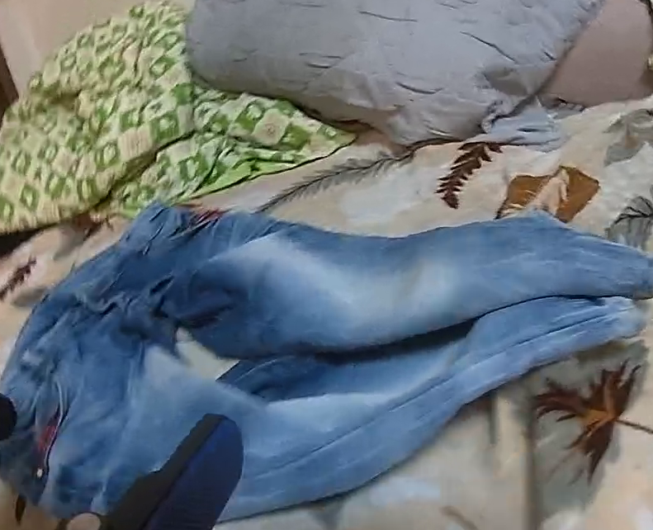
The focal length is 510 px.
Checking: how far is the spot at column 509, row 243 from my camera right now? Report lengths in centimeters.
~31.4cm
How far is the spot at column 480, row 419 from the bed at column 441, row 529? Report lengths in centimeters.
~7.8cm
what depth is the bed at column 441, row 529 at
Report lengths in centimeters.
~24.9cm
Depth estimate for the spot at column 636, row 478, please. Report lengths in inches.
~9.0in
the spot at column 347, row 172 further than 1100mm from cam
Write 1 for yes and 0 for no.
0
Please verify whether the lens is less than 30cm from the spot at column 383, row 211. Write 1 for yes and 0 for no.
0
